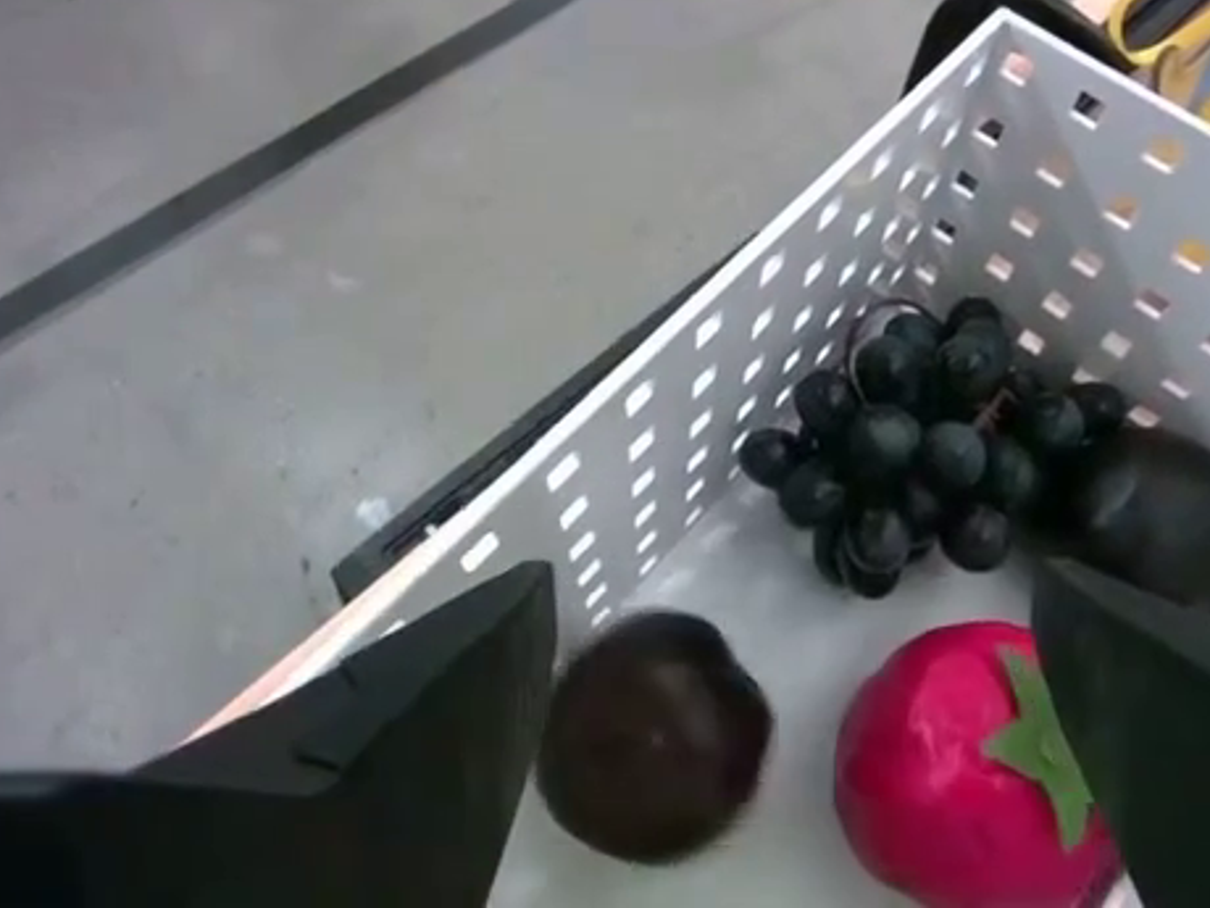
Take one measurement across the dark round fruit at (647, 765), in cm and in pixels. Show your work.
True span ≈ 5.5 cm
Endpoints: (621, 859), (688, 618)
Span in pixels = √((688 − 621)² + (859 − 618)²) = 250 px
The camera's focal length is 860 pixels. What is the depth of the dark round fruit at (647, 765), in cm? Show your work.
Distance = focal length × true span ÷ span in pixels = 860 × 5.5 ÷ 250 = 18.9 cm
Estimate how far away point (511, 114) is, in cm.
147.2
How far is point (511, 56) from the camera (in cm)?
153.3
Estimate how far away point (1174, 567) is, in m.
0.217
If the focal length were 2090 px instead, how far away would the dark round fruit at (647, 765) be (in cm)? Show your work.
Distance = focal length × true span ÷ span in pixels = 2090 × 5.5 ÷ 250 = 46.0 cm
